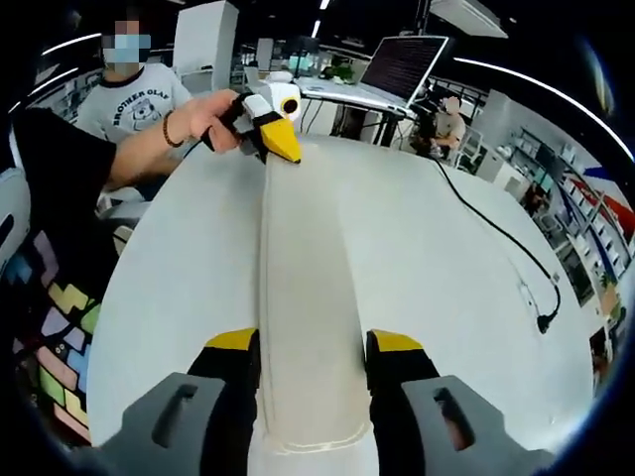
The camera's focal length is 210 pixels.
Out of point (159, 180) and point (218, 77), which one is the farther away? Probably point (218, 77).
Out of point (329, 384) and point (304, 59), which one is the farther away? Probably point (304, 59).
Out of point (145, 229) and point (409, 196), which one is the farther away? Probably point (409, 196).
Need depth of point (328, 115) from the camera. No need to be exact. I'd estimate 145 cm.
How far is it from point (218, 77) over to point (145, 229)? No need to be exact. The distance is about 406 cm.
